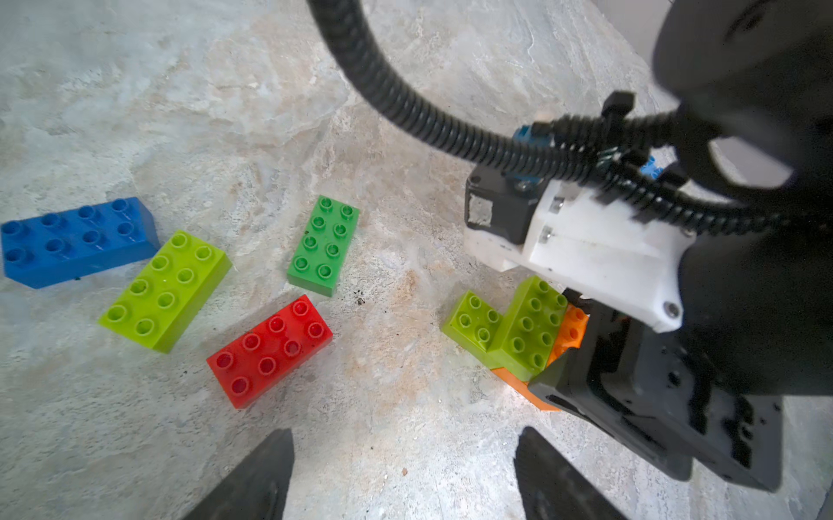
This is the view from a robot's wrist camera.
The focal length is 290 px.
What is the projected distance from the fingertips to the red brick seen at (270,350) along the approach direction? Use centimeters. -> 7.0 cm
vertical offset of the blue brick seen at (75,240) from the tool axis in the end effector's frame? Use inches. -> Up 1.1 in
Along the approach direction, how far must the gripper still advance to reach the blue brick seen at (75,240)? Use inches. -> 3.6 in
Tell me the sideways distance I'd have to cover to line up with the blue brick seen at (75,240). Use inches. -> Left 7.3 in
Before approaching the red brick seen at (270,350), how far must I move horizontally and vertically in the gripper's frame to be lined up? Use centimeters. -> Left 7.8 cm, then down 2.6 cm
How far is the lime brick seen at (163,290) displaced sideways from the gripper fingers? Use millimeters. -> Left 138 mm
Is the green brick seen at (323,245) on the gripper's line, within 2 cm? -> No
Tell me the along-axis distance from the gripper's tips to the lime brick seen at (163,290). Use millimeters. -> 82 mm
